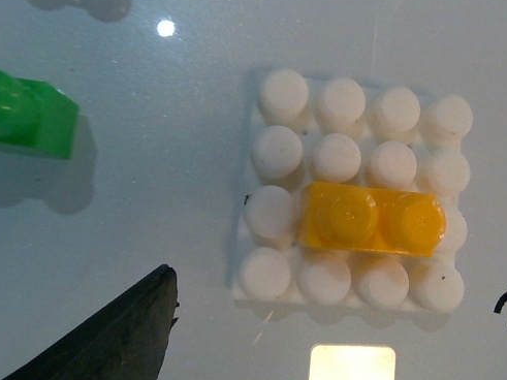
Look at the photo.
Suppose the green brick at pixel (x=23, y=114) and the yellow block at pixel (x=374, y=219) swapped positions. From the camera's view, which side of the yellow block at pixel (x=374, y=219) would the green brick at pixel (x=23, y=114) sit on, right or left?
[A] left [B] right
B
Sliding the green brick at pixel (x=23, y=114) straight sideways in the image until it meets the yellow block at pixel (x=374, y=219), which direction would it travel: right or left?
[A] left [B] right
B
